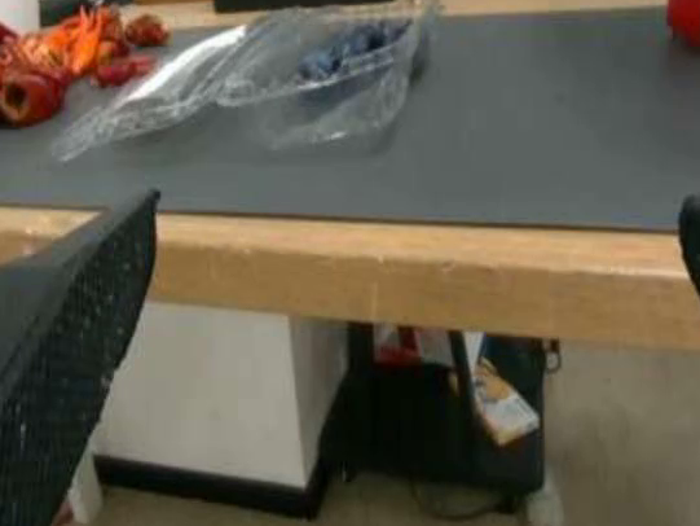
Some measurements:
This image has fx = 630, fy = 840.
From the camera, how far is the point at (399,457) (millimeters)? 1217 mm.
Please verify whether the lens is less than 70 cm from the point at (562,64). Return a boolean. True
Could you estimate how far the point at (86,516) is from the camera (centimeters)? 127.9 cm.
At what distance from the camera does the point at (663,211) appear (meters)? 0.228 m.
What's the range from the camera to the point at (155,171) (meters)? 0.315 m.
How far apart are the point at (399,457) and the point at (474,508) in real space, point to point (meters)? 0.156 m.
